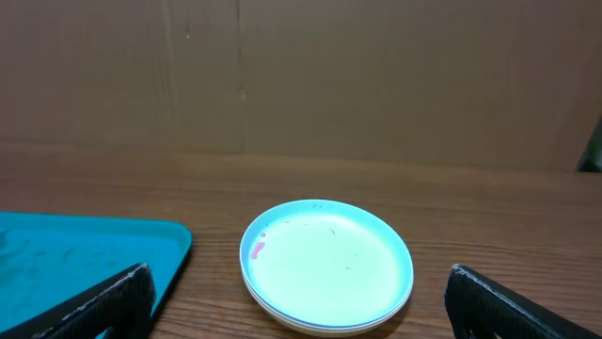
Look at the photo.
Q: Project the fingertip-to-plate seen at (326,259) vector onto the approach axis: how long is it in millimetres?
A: 205 millimetres
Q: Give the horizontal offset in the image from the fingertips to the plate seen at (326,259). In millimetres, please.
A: Right: 32 millimetres
